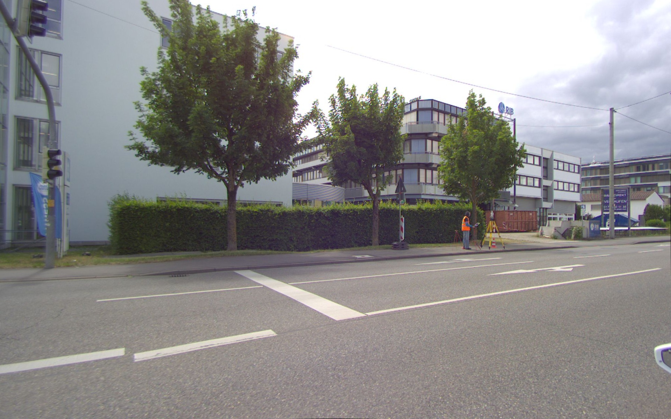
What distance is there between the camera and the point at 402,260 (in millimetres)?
11169

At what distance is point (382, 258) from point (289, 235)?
25.6 ft

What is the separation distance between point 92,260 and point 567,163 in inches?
3056

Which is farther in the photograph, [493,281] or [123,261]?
[123,261]

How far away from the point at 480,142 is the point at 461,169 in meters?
1.95

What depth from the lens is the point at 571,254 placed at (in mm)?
13628

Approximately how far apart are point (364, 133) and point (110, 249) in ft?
38.1

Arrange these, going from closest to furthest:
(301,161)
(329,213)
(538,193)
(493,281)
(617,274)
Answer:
(493,281) → (617,274) → (329,213) → (538,193) → (301,161)

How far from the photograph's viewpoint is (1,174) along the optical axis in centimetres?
1715

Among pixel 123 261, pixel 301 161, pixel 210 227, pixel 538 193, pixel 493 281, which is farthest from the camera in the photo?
pixel 301 161

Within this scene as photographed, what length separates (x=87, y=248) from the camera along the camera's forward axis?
43.9ft

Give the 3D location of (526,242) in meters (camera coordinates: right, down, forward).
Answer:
(10.31, 1.62, 18.84)

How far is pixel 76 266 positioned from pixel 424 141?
126 feet

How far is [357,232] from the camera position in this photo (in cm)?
1965

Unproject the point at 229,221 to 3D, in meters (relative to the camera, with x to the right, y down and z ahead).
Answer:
(-4.53, 0.37, 14.39)

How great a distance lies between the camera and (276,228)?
1833 cm

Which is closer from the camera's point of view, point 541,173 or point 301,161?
point 541,173

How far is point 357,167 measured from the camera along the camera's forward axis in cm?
1757

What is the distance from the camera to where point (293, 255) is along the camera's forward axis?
11961 millimetres

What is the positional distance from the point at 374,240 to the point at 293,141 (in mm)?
6242

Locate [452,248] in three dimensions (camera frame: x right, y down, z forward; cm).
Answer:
(514, 156, 1545)

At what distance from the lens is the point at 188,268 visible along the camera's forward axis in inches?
371

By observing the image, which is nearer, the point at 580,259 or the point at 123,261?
the point at 123,261
